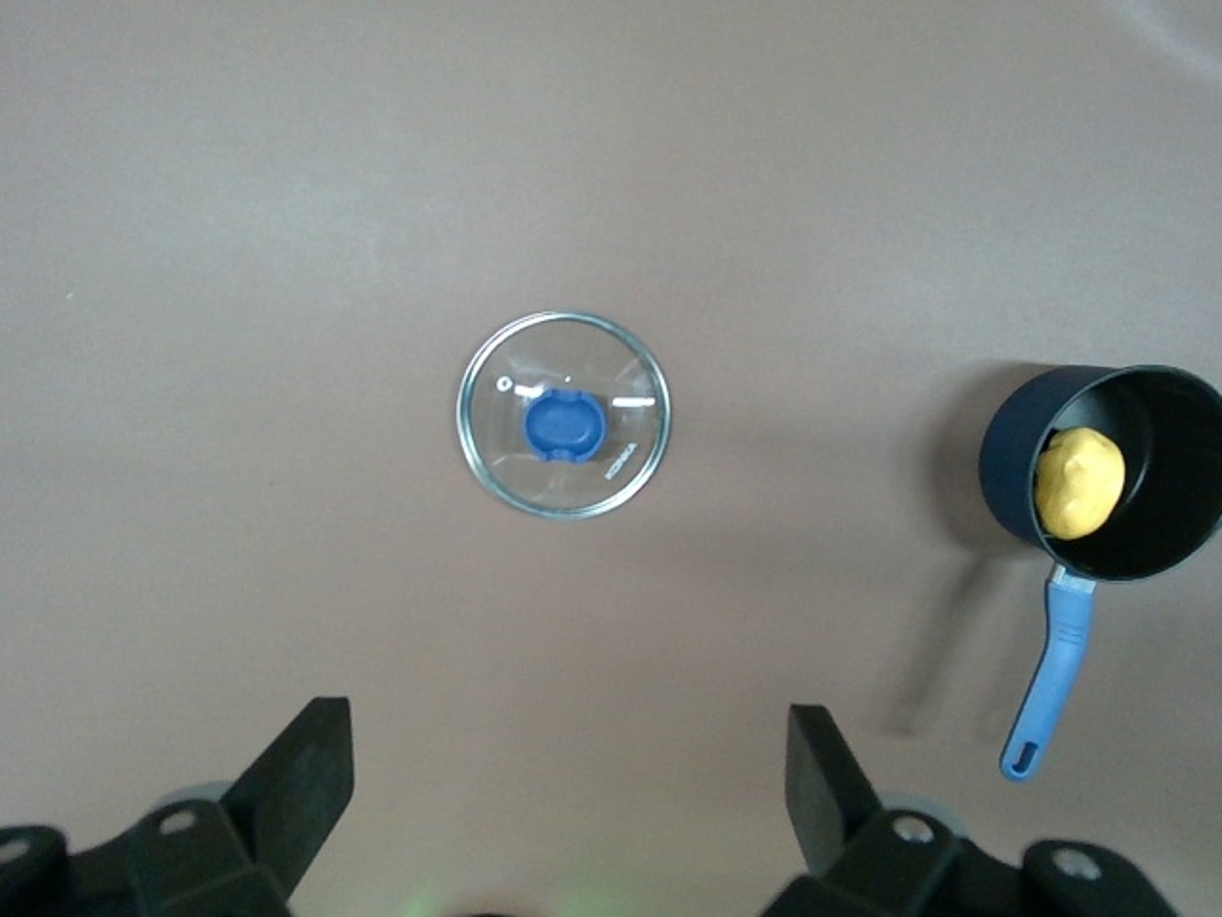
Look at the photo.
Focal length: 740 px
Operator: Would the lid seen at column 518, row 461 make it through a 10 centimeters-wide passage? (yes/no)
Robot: No.
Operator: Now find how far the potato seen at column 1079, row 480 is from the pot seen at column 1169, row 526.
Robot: 8.4 centimeters.
